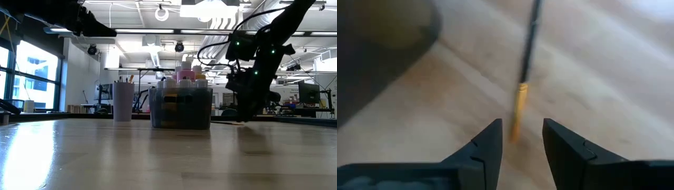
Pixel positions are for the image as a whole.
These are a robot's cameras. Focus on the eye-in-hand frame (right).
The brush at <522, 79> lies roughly 34 mm from the fingertips.
